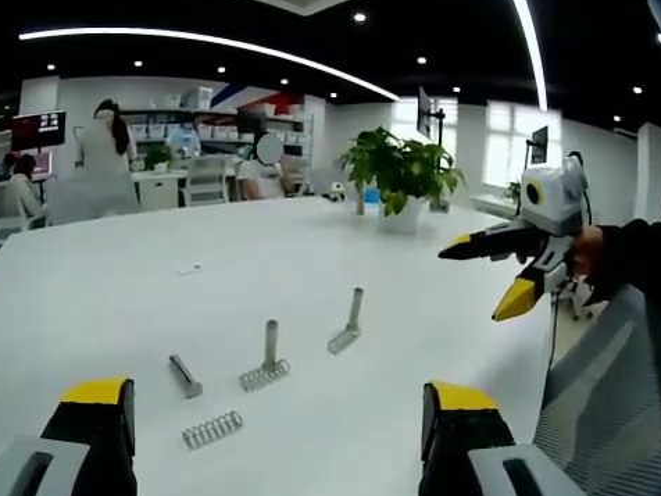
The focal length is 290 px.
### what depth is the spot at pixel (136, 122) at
414.1 cm

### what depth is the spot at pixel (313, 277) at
53.9 cm

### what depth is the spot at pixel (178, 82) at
455.7 cm

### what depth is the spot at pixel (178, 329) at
32.5 cm

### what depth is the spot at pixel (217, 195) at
298.7 cm

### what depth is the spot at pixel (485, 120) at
455.8 cm

